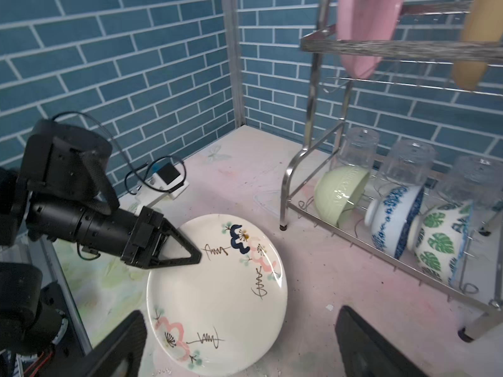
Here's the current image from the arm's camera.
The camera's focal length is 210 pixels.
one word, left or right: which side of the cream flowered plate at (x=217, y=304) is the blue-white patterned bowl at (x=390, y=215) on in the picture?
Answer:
Right.
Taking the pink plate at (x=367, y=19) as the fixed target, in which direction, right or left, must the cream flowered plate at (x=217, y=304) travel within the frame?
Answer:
Right.
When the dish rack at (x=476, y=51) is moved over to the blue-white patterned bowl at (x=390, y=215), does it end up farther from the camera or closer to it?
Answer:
Farther.
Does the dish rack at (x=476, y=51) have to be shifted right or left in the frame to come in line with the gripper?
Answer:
Left.
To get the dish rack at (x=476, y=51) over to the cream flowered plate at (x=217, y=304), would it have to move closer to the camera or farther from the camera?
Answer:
Farther.
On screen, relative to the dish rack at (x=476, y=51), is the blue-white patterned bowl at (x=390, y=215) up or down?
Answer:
Down.
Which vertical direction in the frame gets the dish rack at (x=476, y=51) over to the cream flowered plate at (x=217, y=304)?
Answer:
Down.
